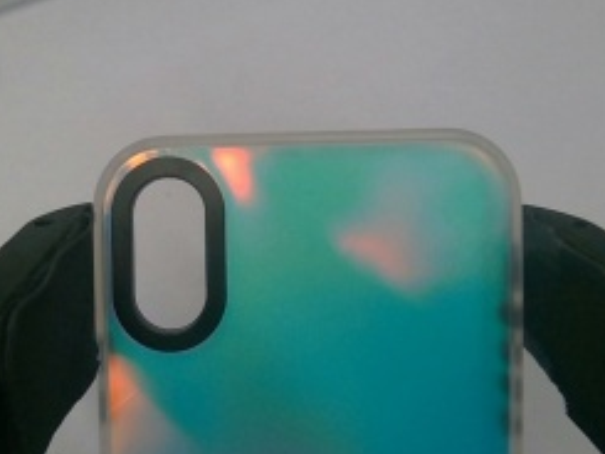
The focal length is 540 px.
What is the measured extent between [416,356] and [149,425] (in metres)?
0.042

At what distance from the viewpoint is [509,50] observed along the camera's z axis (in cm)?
23.7

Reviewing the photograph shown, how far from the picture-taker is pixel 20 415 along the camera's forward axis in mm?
63

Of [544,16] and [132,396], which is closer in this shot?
[132,396]

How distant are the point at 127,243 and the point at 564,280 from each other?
0.213ft

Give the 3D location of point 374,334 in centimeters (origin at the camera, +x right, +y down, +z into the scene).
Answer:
(1.0, 1.6, 8.3)

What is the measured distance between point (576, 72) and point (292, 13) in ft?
0.405

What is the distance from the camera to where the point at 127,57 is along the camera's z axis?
8.18 inches

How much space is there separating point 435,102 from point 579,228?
14.1cm

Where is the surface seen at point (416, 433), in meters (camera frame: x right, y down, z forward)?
(0.017, 0.031, 0.084)

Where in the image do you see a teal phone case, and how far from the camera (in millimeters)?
(312,314), 82 millimeters

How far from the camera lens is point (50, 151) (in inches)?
7.26

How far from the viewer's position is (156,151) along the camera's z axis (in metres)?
0.078

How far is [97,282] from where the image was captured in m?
0.080

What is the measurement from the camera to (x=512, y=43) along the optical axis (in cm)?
23.8

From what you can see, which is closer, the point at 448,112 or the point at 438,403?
the point at 438,403

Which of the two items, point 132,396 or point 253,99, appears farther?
point 253,99

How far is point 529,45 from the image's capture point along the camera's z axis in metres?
0.239
